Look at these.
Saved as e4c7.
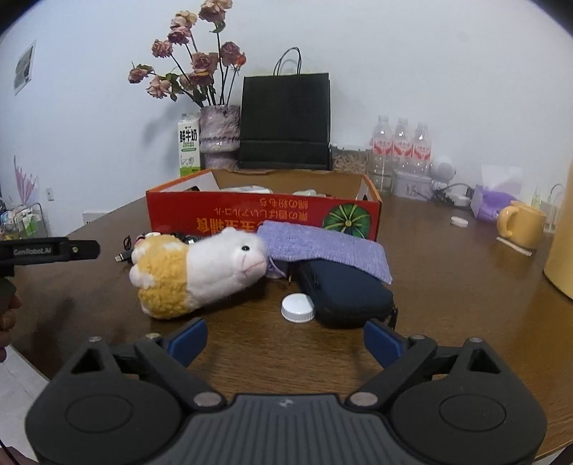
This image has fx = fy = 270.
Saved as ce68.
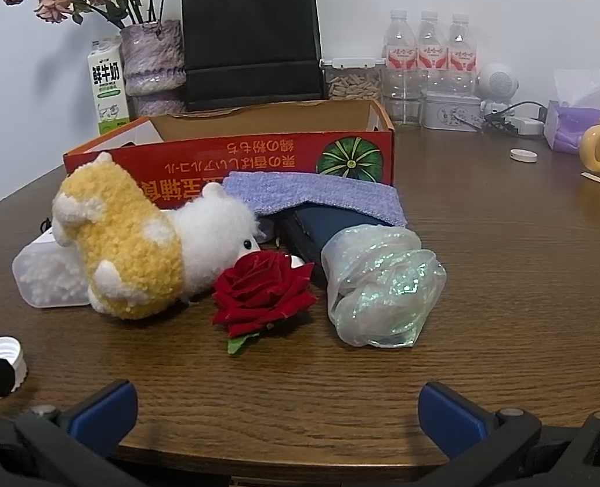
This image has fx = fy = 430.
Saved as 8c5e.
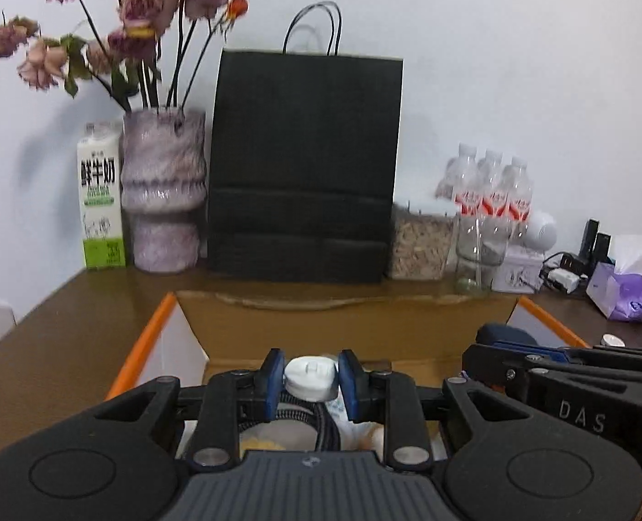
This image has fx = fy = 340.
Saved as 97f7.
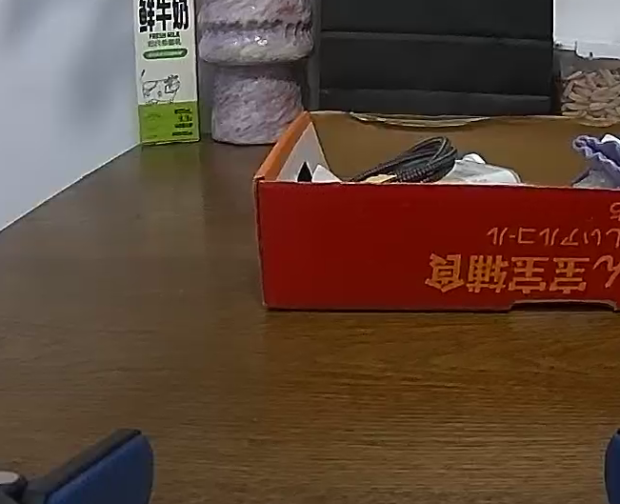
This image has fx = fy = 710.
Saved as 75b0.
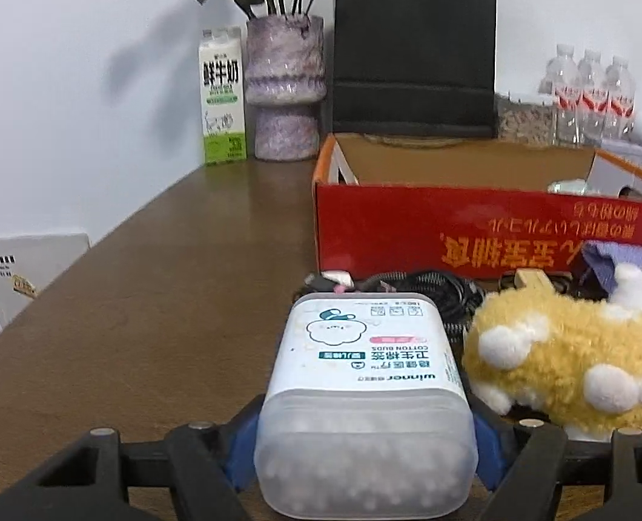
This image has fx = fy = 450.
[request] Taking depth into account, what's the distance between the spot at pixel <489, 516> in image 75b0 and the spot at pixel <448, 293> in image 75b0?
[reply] 0.208 m
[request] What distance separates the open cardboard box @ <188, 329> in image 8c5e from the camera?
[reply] 0.257 m
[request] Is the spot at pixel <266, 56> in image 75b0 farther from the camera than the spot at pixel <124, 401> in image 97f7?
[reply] Yes
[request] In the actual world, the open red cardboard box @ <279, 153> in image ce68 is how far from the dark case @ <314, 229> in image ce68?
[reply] 0.128 m
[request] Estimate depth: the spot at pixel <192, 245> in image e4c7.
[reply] 0.211 m
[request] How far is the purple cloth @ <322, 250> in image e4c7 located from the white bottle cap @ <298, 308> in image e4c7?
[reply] 0.060 m
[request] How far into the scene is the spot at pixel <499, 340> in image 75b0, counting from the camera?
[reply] 0.170 m
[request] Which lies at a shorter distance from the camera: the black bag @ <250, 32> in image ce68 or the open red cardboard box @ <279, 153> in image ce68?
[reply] The open red cardboard box
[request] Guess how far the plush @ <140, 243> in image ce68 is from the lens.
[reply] 0.226 m
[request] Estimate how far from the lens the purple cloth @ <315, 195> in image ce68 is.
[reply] 0.302 m
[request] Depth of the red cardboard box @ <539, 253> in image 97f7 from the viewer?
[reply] 0.352 m
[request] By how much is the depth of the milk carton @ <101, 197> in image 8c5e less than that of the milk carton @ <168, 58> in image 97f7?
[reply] 0.363 m
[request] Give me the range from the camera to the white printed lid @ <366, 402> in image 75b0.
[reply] 0.118 m
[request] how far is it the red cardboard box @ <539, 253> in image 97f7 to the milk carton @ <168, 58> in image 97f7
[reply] 0.576 m
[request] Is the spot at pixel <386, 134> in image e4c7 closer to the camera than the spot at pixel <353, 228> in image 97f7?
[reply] No
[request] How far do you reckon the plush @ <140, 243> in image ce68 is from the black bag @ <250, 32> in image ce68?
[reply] 0.634 m
